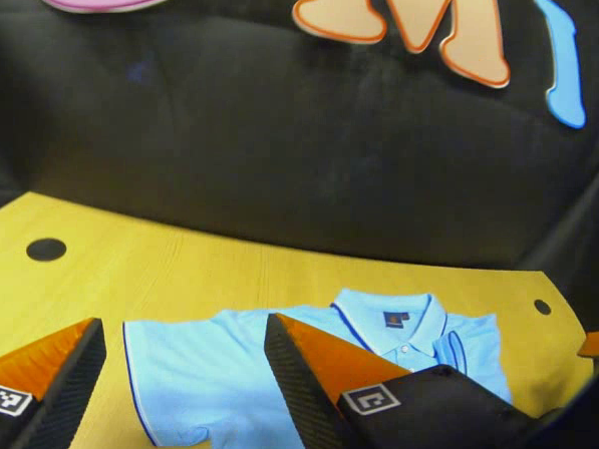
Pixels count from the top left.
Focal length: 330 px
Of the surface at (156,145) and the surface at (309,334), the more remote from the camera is the surface at (156,145).
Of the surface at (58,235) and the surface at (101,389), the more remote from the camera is the surface at (58,235).
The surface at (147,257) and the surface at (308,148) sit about 250mm from each other.
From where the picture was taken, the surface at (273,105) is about 350mm away.
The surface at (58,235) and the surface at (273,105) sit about 337mm from each other.
